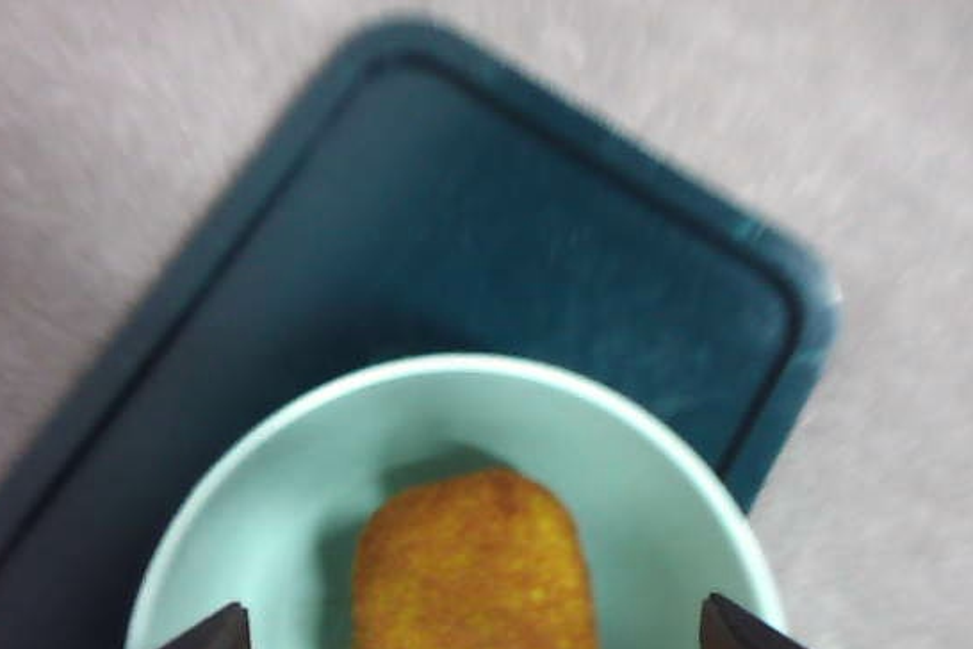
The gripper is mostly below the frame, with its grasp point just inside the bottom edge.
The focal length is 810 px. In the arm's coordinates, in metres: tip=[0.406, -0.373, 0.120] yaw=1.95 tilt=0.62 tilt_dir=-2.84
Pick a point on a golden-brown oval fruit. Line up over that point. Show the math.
Golden-brown oval fruit: pixel (471, 639)
Spot straight below the gripper: (473, 626)
Gap right in the picture ≈ -0.001 m
Gap up in the picture ≈ -0.002 m
Picture right, in the arm's axes = (cos(yaw), sin(yaw)) = (cos(1.95), sin(1.95)) = (-0.370, 0.929)
Picture up, in the arm's axes = (-sin(yaw), cos(yaw)) = (-0.929, -0.370)
Move = gap right × picture right + gap up × picture up = -0.001 × (-0.370, 0.929) + (-0.002) × (-0.929, -0.370) = (0.002, 0.000) m
Goal = tip + move = (0.406, -0.373) + (0.002, 0.000) = (0.408, -0.373) m
Distance to move = √(0.002² + 0.000²) = 0.002 m
Already lined up (within 0.02 m)? 0.002 < 0.02, so yes
